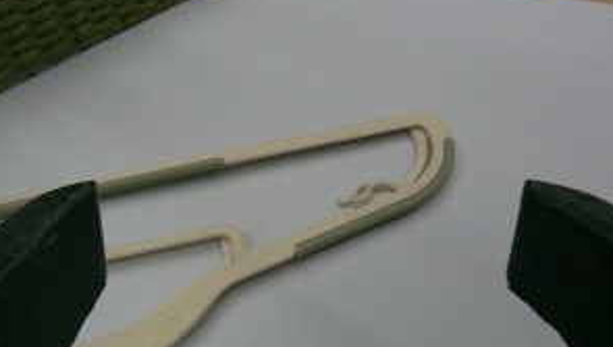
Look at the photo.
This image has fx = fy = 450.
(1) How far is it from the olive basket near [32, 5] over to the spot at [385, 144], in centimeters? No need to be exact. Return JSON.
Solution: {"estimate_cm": 30}
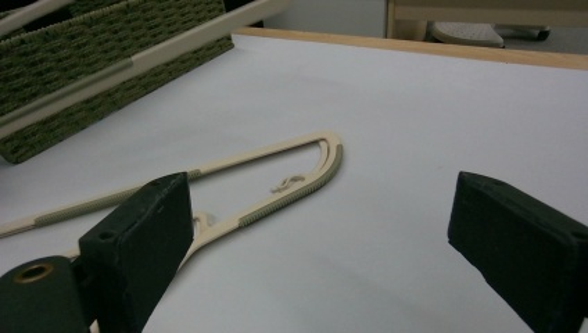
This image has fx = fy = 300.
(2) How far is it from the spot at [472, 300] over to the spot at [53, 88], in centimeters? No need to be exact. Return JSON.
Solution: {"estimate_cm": 46}
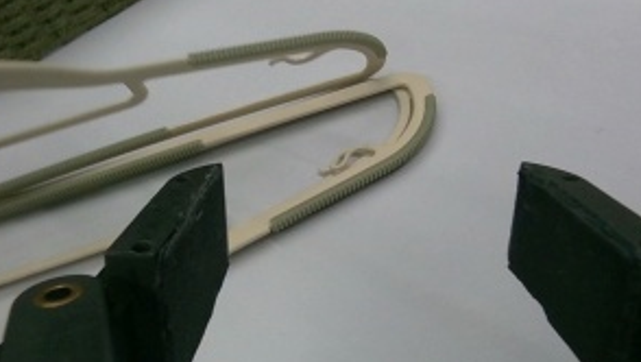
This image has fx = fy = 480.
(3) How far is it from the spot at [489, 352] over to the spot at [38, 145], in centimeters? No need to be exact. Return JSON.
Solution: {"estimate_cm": 30}
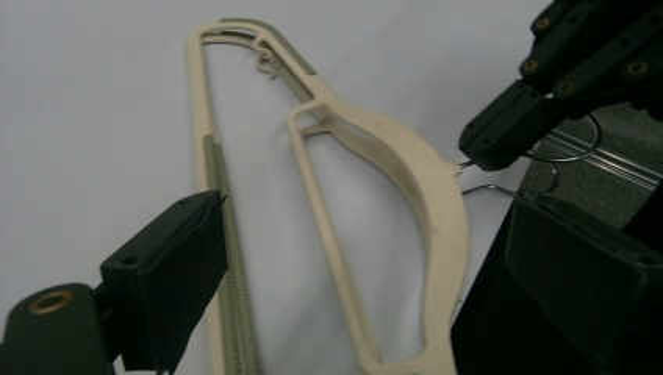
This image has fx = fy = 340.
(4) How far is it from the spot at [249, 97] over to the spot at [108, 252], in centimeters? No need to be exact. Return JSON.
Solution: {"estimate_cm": 13}
